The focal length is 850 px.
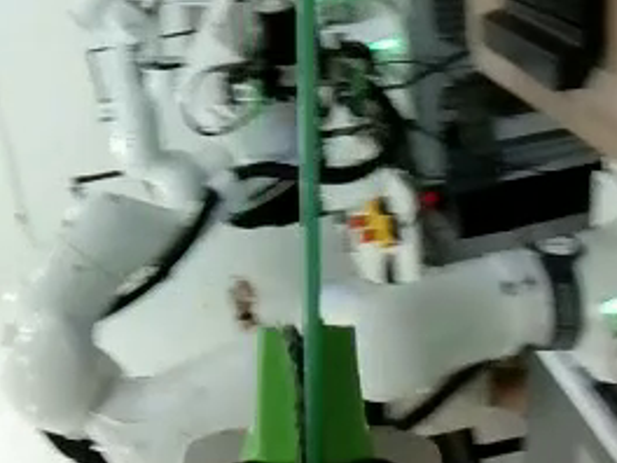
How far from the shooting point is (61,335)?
0.879 m

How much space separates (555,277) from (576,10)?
1.062 ft

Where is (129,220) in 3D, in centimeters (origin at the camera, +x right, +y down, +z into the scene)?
(-20.7, -1.1, 96.1)

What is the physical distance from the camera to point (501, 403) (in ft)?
10.025

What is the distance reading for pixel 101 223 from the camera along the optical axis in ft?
3.091

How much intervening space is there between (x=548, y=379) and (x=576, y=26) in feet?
2.141

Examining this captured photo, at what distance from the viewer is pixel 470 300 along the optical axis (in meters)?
0.860

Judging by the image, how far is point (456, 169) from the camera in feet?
6.615

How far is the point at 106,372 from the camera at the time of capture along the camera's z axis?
891 millimetres

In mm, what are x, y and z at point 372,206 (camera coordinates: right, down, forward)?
(170, -64, 2223)

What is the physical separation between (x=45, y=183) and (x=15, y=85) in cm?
68.1

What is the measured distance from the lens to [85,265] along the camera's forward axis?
927 mm

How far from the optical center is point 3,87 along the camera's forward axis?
4.798 m

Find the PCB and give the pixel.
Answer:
[309, 153]
